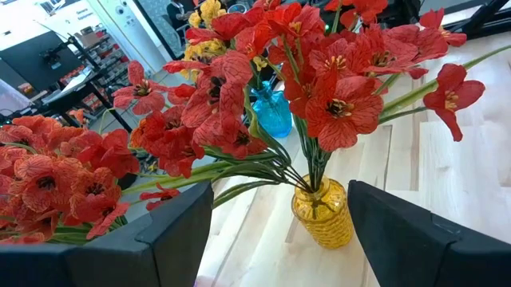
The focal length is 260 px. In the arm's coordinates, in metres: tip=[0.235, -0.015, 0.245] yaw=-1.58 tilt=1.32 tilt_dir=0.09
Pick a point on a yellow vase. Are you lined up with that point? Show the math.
Yellow vase: at (320, 207)
Going straight down, the gripper lands: below the image
Gap right in the image ≈ -0.001 m
Gap up in the image ≈ 0.135 m
Image right, in the arm's axes = (cos(yaw), sin(yaw)) = (cos(-1.58), sin(-1.58)) = (-0.009, -1.000)
Image up, in the arm's axes = (-sin(yaw), cos(yaw)) = (1.000, -0.009)
Move = gap right × image right + gap up × image up = -0.001 × (-0.009, -1.000) + 0.135 × (1.000, -0.009) = (0.135, 0.000) m
New position = tip + move = (0.235, -0.015) + (0.135, 0.000) = (0.370, -0.015) m
Length of the move = √(0.135² + 0.000²) = 0.135 m
Lined up (within 0.02 m)? 0.135 ≥ 0.02, so no
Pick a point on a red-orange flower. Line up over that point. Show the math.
Red-orange flower: at (142, 92)
Going straight down, the gripper lands: below the image
Gap right in the image ≈ -0.067 m
Gap up in the image ≈ 0.063 m
Image right, in the arm's axes = (cos(yaw), sin(yaw)) = (cos(-1.58), sin(-1.58)) = (-0.009, -1.000)
Image up, in the arm's axes = (-sin(yaw), cos(yaw)) = (1.000, -0.009)
Move = gap right × image right + gap up × image up = -0.067 × (-0.009, -1.000) + 0.063 × (1.000, -0.009) = (0.064, 0.066) m
New position = tip + move = (0.235, -0.015) + (0.064, 0.066) = (0.299, 0.051) m
Length of the move = √(0.064² + 0.066²) = 0.092 m
Lined up before the move (within 0.02 m)? 0.092 ≥ 0.02, so no
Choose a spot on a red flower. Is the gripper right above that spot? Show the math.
Red flower: at (457, 94)
Going straight down, the gripper lands: below the image
Gap right in the image ≈ 0.098 m
Gap up in the image ≈ 0.049 m
Image right, in the arm's axes = (cos(yaw), sin(yaw)) = (cos(-1.58), sin(-1.58)) = (-0.009, -1.000)
Image up, in the arm's axes = (-sin(yaw), cos(yaw)) = (1.000, -0.009)
Move = gap right × image right + gap up × image up = 0.098 × (-0.009, -1.000) + 0.049 × (1.000, -0.009) = (0.048, -0.098) m
New position = tip + move = (0.235, -0.015) + (0.048, -0.098) = (0.283, -0.113) m
Length of the move = √(0.048² + (-0.098)²) = 0.109 m
Lined up (within 0.02 m)? 0.109 ≥ 0.02, so no
